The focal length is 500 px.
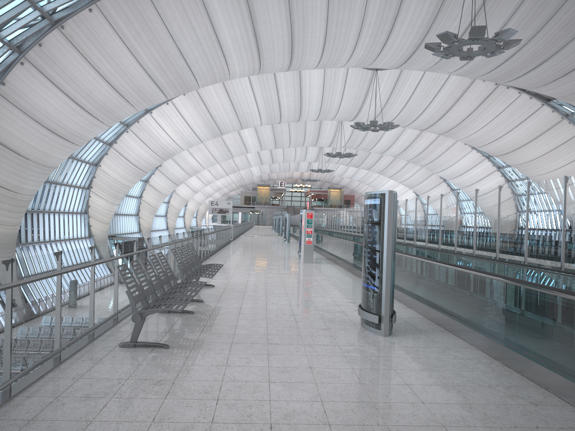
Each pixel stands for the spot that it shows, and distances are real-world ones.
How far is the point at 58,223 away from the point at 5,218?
10233 millimetres

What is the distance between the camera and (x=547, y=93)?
34.7 meters

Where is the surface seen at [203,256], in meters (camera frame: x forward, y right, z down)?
(17.18, -2.90, 1.42)

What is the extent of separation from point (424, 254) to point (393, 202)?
6.14m

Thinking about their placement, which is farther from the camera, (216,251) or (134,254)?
(216,251)

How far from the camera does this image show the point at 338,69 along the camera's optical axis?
4161 centimetres

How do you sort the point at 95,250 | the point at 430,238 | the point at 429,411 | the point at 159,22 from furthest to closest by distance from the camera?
the point at 159,22
the point at 430,238
the point at 95,250
the point at 429,411

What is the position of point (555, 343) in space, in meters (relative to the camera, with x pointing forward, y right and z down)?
(4.56, 2.45, 1.17)

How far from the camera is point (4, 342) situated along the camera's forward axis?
3919 millimetres

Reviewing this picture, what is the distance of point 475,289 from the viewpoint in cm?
627

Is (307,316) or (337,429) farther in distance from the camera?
(307,316)

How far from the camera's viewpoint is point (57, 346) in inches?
192

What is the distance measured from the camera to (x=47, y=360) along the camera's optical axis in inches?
177

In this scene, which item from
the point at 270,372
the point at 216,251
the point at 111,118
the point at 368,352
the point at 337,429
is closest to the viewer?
the point at 337,429

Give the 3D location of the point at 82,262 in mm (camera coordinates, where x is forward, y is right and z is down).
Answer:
(5573, -2297, 531)

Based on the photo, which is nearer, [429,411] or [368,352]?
[429,411]

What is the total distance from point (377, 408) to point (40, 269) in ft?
10.4

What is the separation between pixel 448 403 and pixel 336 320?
3309 millimetres

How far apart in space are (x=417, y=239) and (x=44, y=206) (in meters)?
31.3

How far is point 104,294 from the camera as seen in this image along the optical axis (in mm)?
6416

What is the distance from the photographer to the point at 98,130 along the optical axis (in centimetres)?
3093

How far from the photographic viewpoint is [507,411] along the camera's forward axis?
3938mm

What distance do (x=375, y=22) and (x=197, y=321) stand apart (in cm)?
2431
